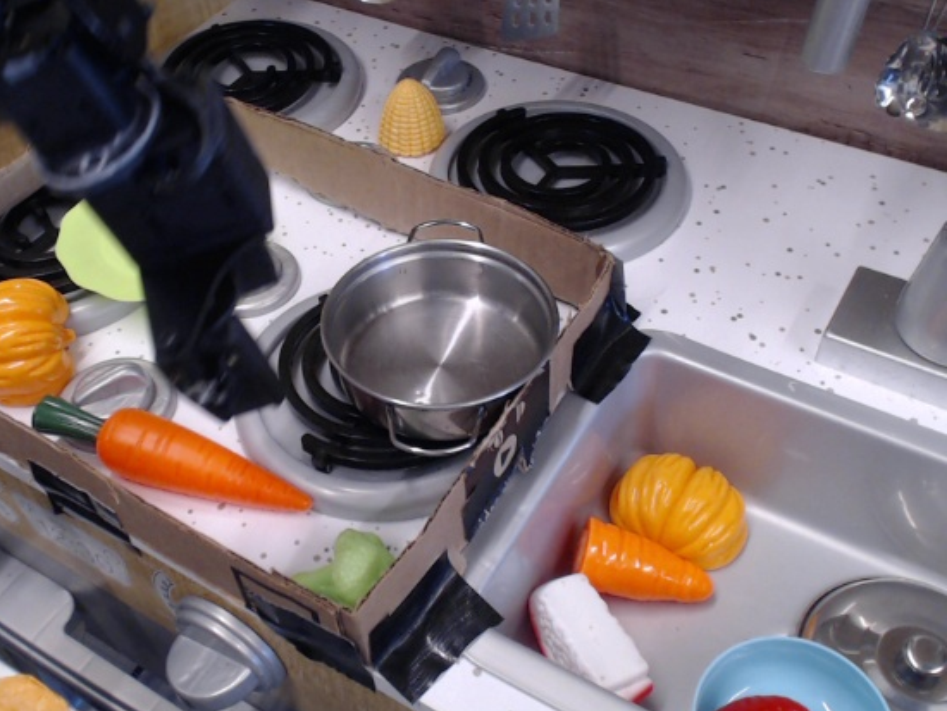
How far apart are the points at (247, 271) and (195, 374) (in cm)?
8.5
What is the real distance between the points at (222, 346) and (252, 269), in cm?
7.8
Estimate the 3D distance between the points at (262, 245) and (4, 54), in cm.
13.1
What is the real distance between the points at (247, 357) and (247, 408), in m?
0.04
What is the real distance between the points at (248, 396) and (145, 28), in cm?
12.8
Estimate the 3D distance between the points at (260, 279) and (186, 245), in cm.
7.9
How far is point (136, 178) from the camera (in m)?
0.30
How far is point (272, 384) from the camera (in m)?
0.35
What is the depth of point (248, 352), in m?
0.33
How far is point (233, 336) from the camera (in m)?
0.33
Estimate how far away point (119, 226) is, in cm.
31.5
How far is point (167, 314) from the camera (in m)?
0.32
